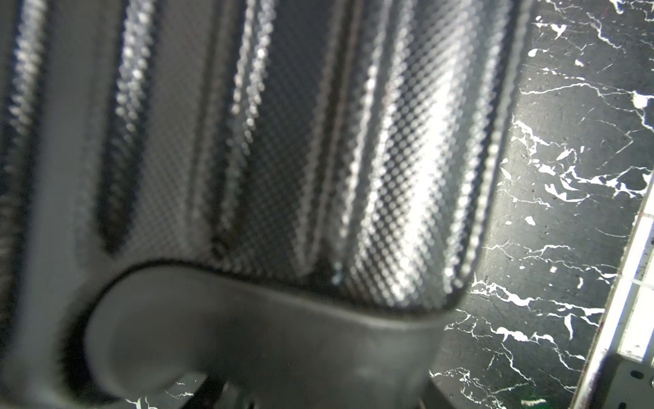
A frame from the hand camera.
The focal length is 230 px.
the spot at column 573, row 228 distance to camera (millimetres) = 224
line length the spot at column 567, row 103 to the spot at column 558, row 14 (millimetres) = 82
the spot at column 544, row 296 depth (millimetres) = 228
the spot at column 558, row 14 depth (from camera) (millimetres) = 223
